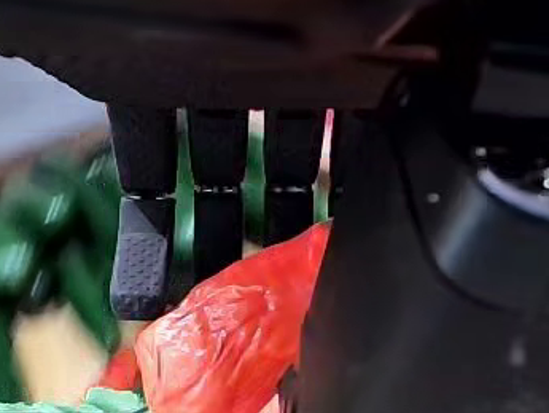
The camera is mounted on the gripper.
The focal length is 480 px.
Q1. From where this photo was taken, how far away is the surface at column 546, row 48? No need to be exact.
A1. Approximately 2in.

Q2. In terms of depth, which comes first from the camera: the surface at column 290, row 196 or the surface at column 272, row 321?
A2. The nearer one is the surface at column 272, row 321.

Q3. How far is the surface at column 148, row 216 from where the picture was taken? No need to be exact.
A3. About 6in from the camera.

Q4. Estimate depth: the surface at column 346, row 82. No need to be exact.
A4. Looks like 3in.

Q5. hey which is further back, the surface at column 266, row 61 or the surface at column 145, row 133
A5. Probably the surface at column 145, row 133.

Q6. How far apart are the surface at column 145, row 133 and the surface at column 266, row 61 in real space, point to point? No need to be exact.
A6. It's about 3in.

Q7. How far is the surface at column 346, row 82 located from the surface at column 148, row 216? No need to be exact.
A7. That's roughly 3in.

